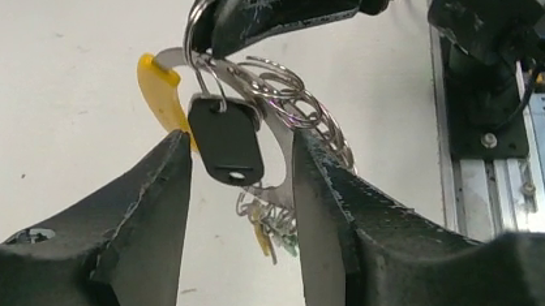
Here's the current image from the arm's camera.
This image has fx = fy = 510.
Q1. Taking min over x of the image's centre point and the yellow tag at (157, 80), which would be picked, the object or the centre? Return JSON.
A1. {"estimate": "the object"}

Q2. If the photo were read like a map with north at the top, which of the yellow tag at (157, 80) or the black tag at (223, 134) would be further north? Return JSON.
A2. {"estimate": "the yellow tag"}

